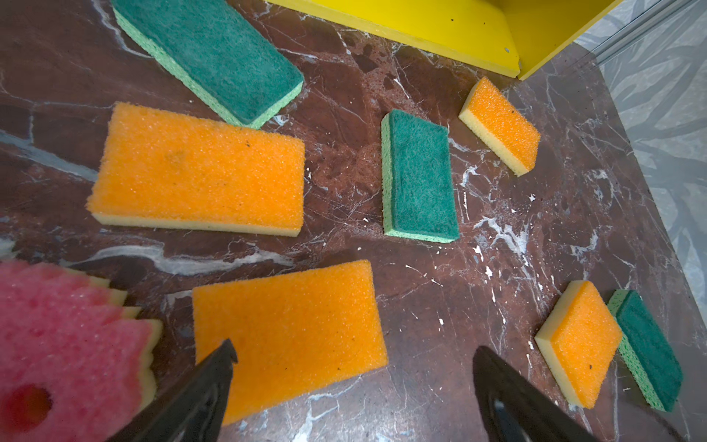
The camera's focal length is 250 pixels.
Which way along the image's horizontal axis does the green-topped sponge @ [644, 347] need to go to meet the orange sponge @ [190, 172]? Reply with left or right.
=> Left.
Against the green sponge @ [418, 192], is the orange sponge @ [190, 172] positioned right or left in this shot?
=> Left.
Picture-wise, does getting the orange sponge @ [190, 172] to the green-topped sponge @ [644, 347] require moving it down or up?
=> Down.
From the camera's point of view, does the green-topped sponge @ [644, 347] need to move closer or farther to get to the orange sponge @ [190, 172]?
=> Closer.
quick one: in the image, would the green-topped sponge @ [644, 347] go down or up to get to the green sponge @ [418, 192]?
=> Up.
